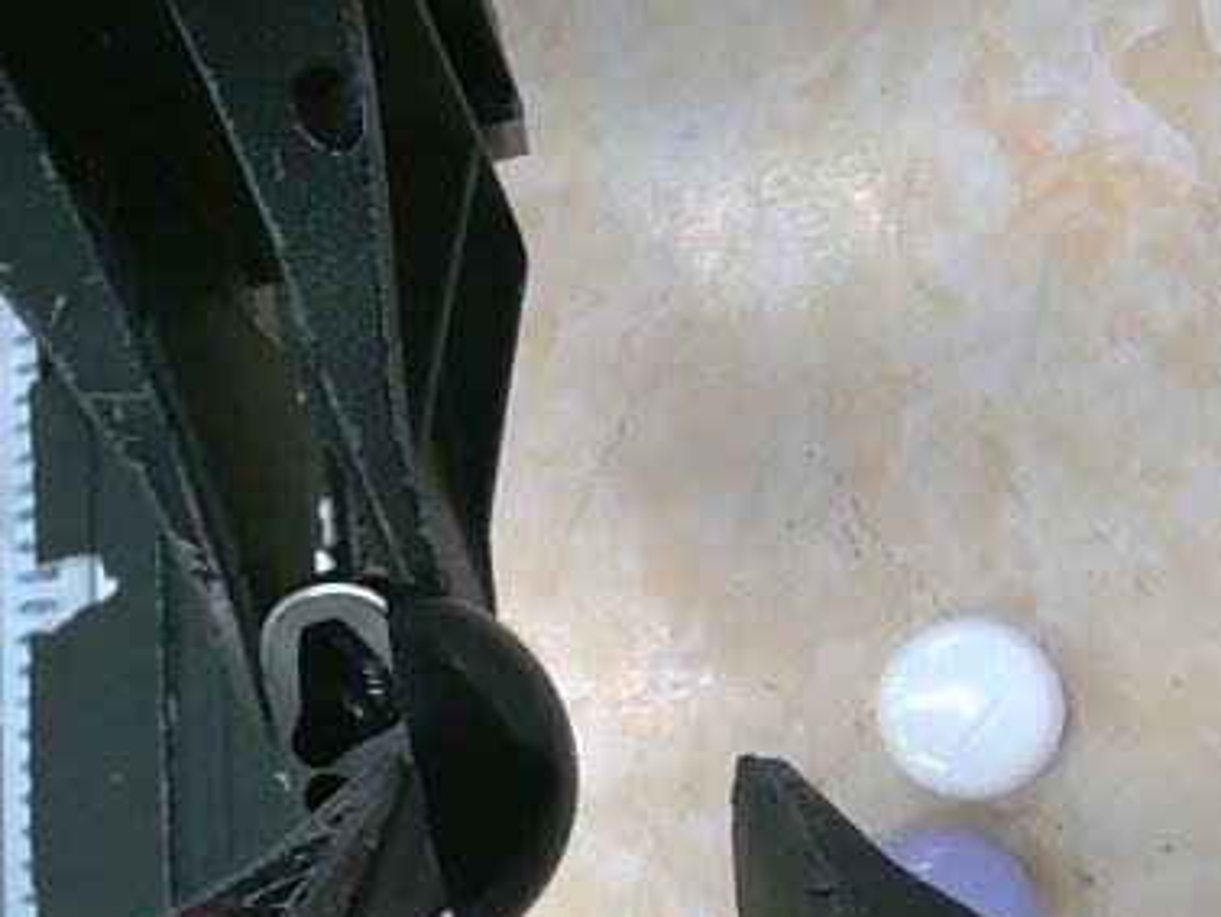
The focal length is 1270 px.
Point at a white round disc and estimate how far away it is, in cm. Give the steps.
Position in the image: (969, 701)
Edge pixels: (879, 709), (1063, 709)
Apparent size = 1063 − 879 = 184 px
True size ≈ 4.8 cm
Distance from the camera = focal length × true size / apparent size = 1270 × 4.8 / 184 = 33.1 cm
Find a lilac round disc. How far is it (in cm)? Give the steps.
Position in the image: (963, 863)
Edge pixels: (905, 829), (1042, 909)
Apparent size = √((1042 − 905)² + (909 − 829)²) = 159 px
True size ≈ 4.0 cm
Distance from the camera = focal length × true size / apparent size = 1270 × 4.0 / 159 = 31.9 cm
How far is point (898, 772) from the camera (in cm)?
35.8
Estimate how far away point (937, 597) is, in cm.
36.1
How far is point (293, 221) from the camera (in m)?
0.144
